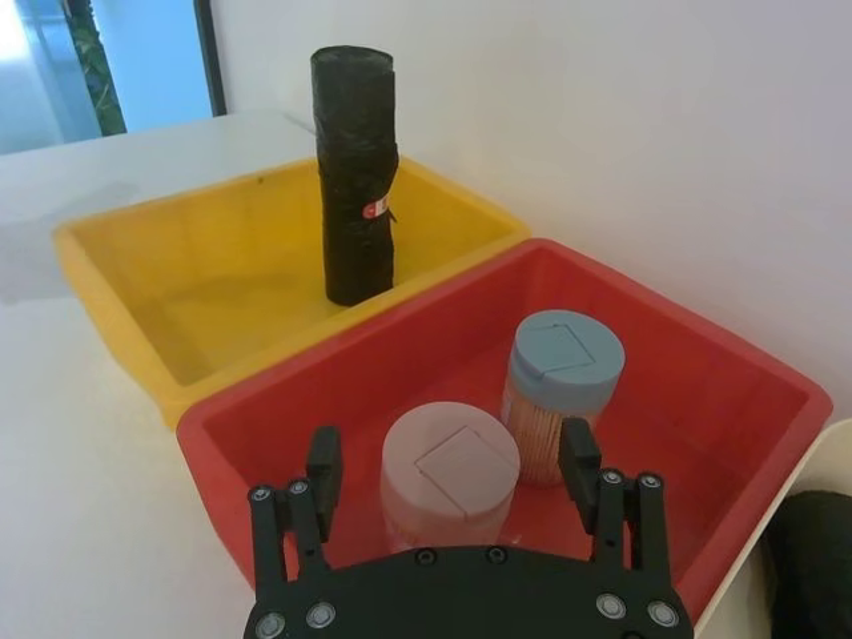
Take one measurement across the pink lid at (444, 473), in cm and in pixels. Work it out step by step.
Actual size: about 4.8 cm
Endpoints: (381, 478), (519, 469)
Size in pixels = sqrt((519 - 381)^2 + (478 - 469)^2) = 138 px
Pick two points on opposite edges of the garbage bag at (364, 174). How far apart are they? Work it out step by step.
Actual size: about 4.6 cm
Endpoints: (320, 177), (396, 173)
Size in pixels = sqrt((396 - 320)^2 + (177 - 173)^2) = 76 px
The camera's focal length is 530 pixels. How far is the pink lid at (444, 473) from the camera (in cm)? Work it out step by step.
Distance = focal length * actual size / size in pixels = 530 * 4.8 / 138 = 18.4 cm
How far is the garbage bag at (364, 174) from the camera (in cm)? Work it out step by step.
Distance = focal length * actual size / size in pixels = 530 * 4.6 / 76 = 32.1 cm
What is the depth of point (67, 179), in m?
0.48
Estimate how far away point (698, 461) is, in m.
0.29
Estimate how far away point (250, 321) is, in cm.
35.5
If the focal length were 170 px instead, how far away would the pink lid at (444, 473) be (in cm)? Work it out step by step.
Distance = focal length * actual size / size in pixels = 170 * 4.8 / 138 = 5.9 cm
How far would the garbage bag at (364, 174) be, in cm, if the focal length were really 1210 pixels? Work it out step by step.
Distance = focal length * actual size / size in pixels = 1210 * 4.6 / 76 = 73.2 cm
